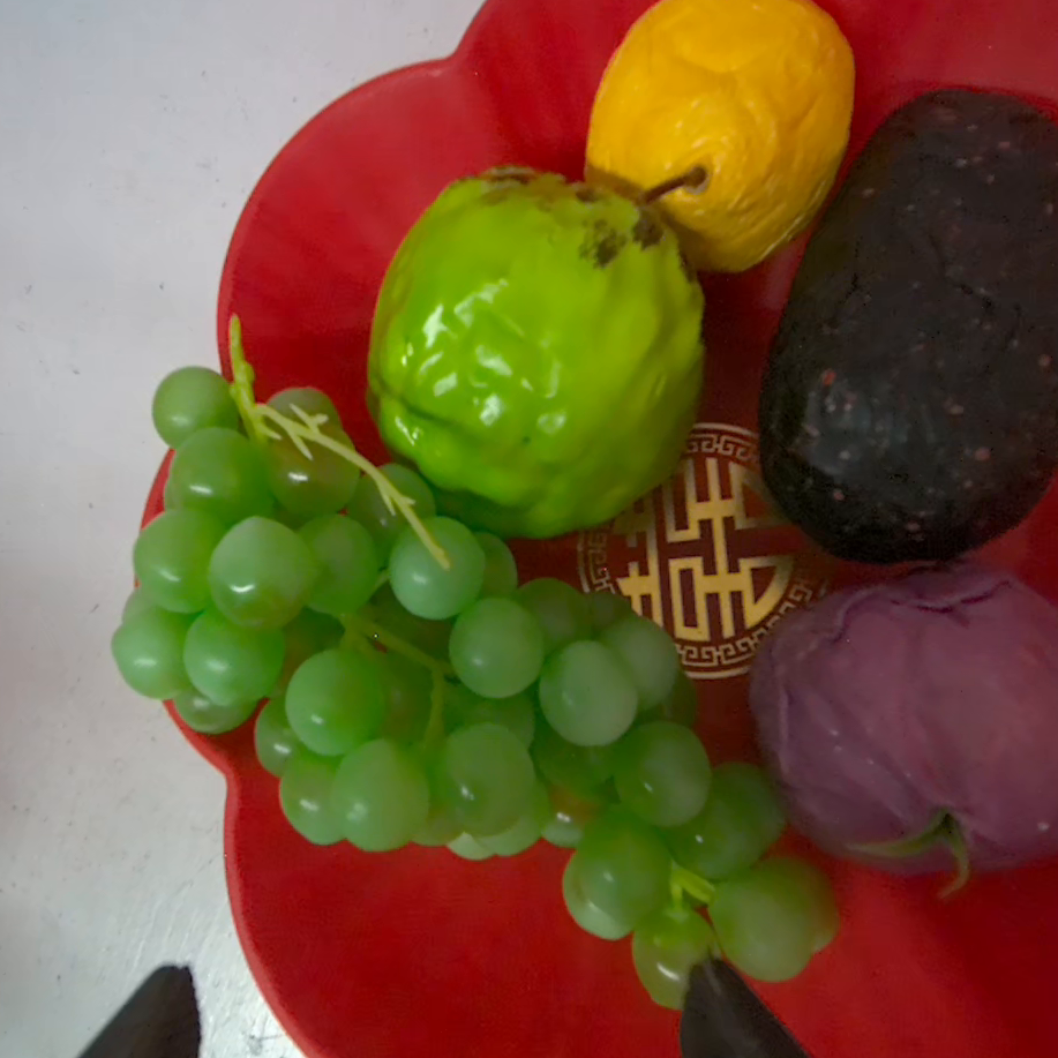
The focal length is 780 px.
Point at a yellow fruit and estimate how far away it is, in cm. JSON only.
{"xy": [726, 88], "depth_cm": 14.4}
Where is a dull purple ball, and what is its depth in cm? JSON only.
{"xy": [933, 693], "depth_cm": 12.7}
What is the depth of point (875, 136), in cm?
15.9
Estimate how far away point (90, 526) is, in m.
0.25
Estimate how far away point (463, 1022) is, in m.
0.16
